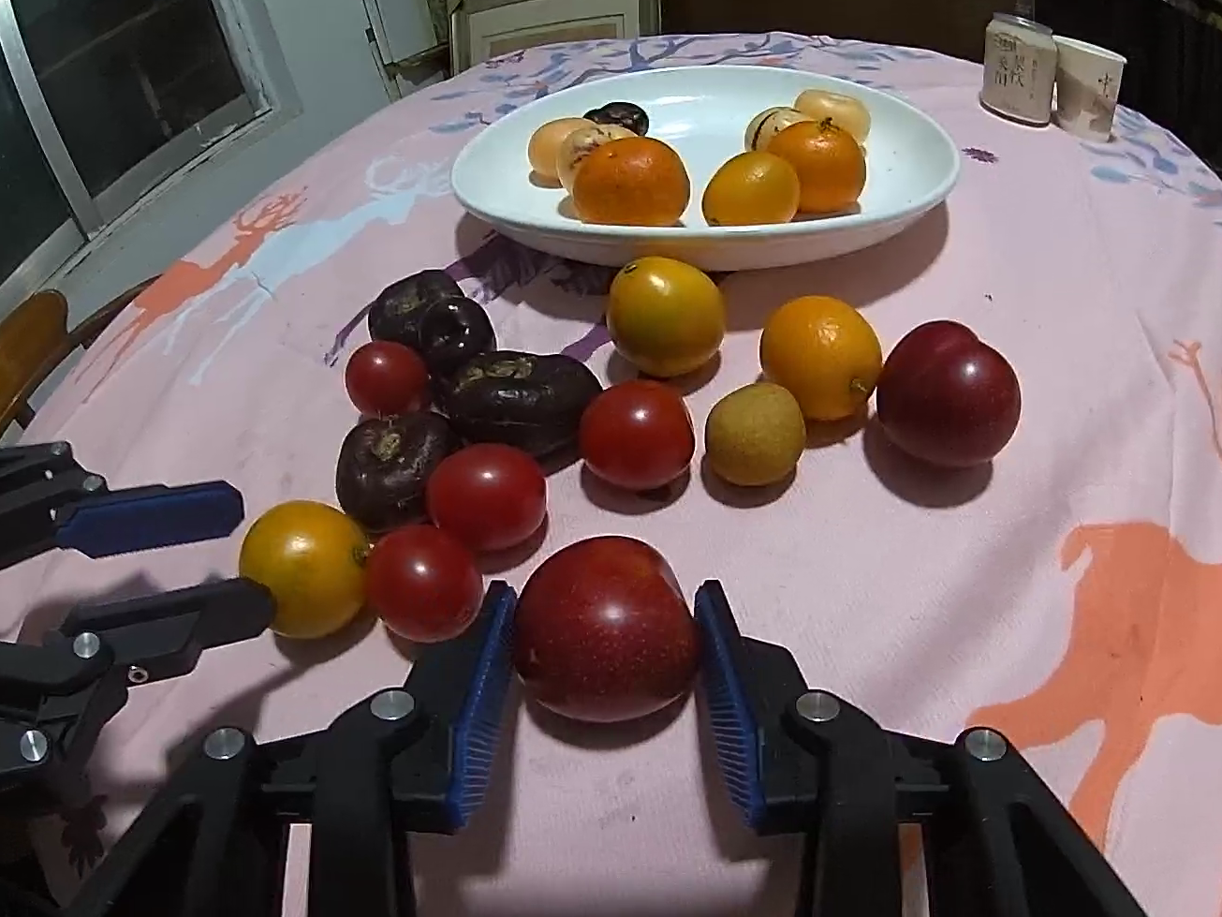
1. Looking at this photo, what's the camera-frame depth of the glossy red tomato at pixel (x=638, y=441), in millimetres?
145 millimetres
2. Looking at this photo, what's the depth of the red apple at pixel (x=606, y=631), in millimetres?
103 millimetres
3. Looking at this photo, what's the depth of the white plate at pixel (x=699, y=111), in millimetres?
331 millimetres
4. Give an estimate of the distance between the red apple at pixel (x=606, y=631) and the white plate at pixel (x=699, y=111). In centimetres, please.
35.0 centimetres
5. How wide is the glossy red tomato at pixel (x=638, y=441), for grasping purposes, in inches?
1.2 inches
